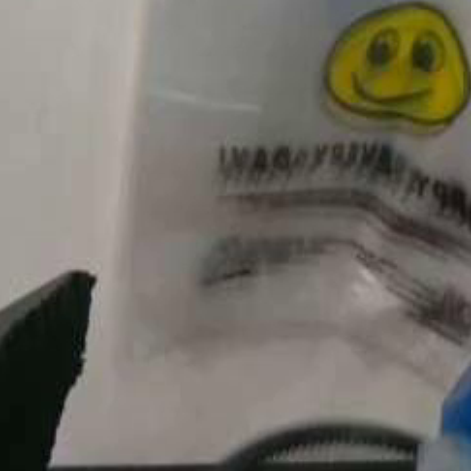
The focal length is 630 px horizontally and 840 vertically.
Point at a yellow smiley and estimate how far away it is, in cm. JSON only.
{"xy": [398, 66], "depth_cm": 39.9}
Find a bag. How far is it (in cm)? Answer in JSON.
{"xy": [390, 26], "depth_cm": 37.7}
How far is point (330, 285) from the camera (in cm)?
48.3
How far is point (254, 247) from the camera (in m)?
0.437
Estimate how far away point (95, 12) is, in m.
0.349
